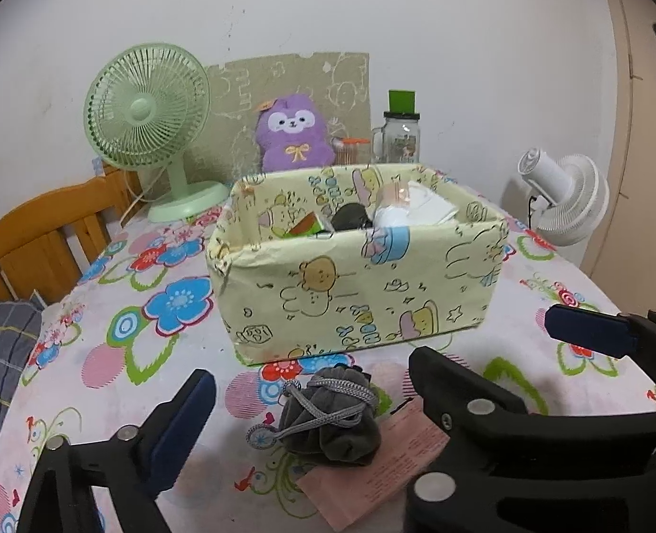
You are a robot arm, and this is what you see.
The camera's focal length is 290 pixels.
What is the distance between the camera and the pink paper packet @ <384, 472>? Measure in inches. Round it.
That's 5 in.
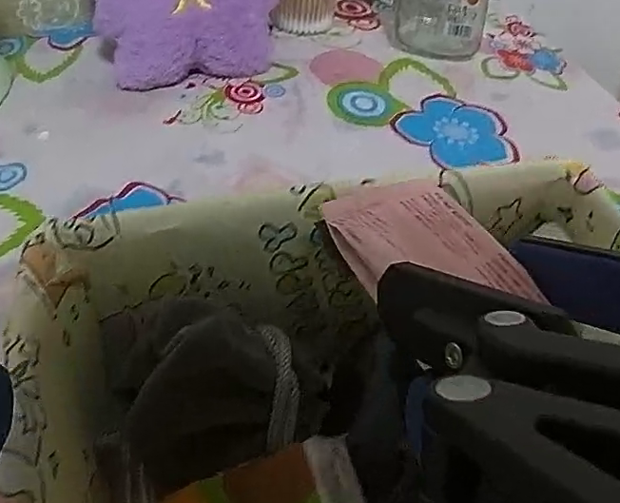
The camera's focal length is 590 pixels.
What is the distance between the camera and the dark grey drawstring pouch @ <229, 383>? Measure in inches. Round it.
That's 6 in.
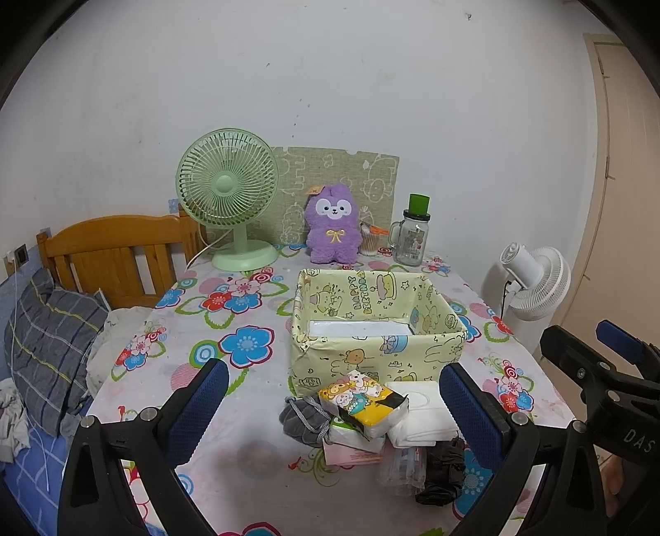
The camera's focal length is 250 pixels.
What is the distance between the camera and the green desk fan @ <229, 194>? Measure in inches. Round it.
That's 17 in.
